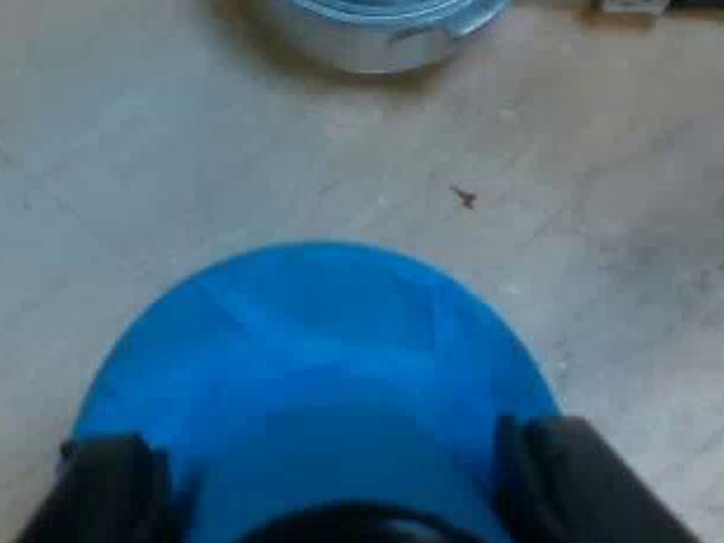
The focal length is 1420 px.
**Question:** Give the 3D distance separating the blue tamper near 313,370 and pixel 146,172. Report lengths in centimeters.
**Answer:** Approx. 16.2 cm

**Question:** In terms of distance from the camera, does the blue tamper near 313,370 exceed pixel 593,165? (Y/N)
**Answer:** N

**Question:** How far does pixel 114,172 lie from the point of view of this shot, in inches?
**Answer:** Approx. 11.2 in

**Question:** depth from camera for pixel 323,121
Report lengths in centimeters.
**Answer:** Approx. 29.1 cm

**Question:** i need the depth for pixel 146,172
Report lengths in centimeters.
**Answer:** Approx. 28.4 cm

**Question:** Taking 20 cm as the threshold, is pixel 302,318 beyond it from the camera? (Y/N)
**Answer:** N

